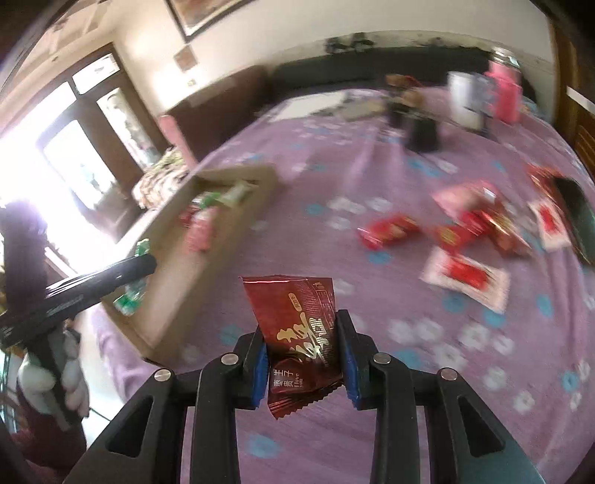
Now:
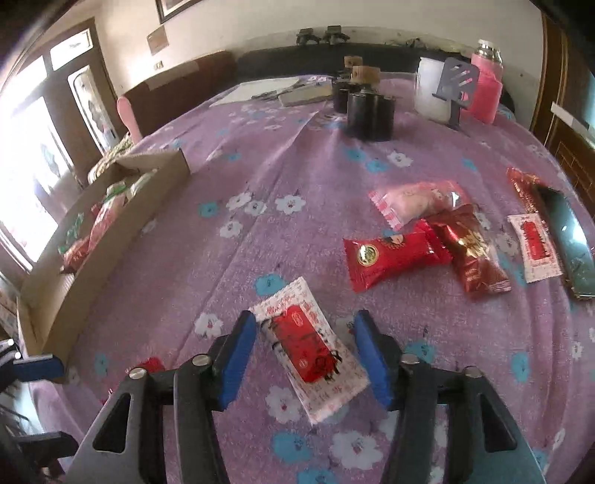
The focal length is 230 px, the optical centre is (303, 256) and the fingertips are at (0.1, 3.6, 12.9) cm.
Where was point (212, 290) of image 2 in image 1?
[339, 265]
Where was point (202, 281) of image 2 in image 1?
[329, 259]
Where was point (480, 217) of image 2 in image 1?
[508, 207]
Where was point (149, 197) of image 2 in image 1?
[253, 203]
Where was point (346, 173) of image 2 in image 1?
[412, 178]
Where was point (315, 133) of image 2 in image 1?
[381, 147]
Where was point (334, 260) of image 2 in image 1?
[420, 239]
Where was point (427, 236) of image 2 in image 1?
[473, 220]
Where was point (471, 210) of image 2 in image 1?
[502, 202]
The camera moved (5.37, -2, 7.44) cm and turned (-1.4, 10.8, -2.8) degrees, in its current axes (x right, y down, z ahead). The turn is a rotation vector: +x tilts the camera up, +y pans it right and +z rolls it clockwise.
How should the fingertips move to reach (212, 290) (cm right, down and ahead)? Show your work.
Same point in image 1: (339, 265)
Lens distortion: small
Without the rotation = (339, 265) rotated by (1.4, -10.8, 2.8) degrees = (295, 260)
Disparity in x = 295 - 212 = 83 px
Pixels from centre = 295 - 303 = -8 px
Depth = (focal length * move right - pixels from centre * move ahead) / disparity = (230 * 5.37 - (-8) * 7.44) / 83 = (1235.1 - (-59.52)) / 83 = 1294.62 / 83 = 15.6 cm
Right of the camera: about -6.6 cm
Down from the camera: about 2.5 cm
From the fingertips = (right, down, depth) - fingertips = (-6.6, 2.5, 15.6) - (0.1, 3.6, 12.9) = (-6.7, -1.1, 2.7) cm
Would closing now pinch that exact spot? no
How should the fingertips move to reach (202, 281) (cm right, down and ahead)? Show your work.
Same point in image 1: (329, 259)
Lens distortion: too large to triangulate
Depth by eye: about 15.4 cm
Right of the camera: about -7.3 cm
Down from the camera: about 1.8 cm
From the fingertips = (right, down, depth) - fingertips = (-7.3, 1.8, 15.4) - (0.1, 3.6, 12.9) = (-7.4, -1.8, 2.5) cm
Would closing now pinch that exact spot? no
